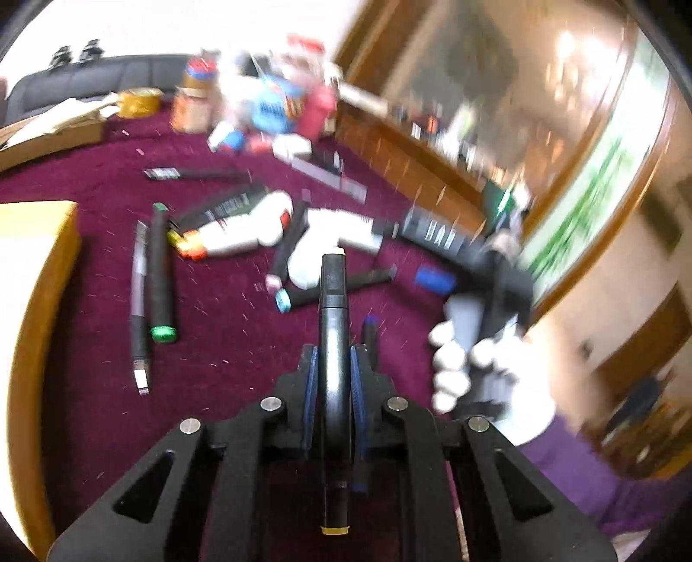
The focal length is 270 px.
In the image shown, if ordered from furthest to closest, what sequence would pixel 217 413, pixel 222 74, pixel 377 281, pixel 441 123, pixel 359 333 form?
pixel 441 123
pixel 222 74
pixel 377 281
pixel 359 333
pixel 217 413

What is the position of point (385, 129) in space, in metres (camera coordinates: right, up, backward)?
(0.247, 0.723, -1.083)

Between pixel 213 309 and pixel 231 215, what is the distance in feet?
0.357

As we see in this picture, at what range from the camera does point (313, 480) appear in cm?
13.4

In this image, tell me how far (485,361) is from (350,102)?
4.851ft

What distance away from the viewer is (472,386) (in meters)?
0.192

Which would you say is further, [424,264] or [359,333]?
[424,264]

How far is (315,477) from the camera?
0.446 ft

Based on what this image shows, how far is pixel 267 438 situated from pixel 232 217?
230mm

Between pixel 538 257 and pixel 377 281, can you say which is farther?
pixel 538 257

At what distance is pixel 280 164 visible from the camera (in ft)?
1.404

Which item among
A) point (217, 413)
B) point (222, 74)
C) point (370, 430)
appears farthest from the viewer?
point (222, 74)

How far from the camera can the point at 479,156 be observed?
95.2 cm

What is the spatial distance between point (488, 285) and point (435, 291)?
5.35 inches

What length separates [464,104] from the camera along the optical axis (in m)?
0.941

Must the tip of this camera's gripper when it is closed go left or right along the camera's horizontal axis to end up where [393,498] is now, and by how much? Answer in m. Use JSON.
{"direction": "right", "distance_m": 0.043}

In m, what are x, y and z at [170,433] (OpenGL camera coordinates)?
(-0.047, -0.044, -0.058)

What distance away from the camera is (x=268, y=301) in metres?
0.222

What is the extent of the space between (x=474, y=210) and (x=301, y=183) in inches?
29.50

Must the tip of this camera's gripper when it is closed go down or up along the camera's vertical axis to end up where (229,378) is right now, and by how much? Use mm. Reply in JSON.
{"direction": "down", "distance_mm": 28}

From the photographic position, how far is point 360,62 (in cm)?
115.3

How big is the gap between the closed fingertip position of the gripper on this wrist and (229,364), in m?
0.083

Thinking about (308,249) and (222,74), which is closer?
(308,249)

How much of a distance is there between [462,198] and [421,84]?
795mm

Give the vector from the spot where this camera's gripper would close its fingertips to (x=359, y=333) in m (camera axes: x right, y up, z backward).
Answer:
(0.025, -0.010, -0.108)

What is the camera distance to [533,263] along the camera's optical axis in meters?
0.839

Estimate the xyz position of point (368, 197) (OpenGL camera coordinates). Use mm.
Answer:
(65, 159, -470)
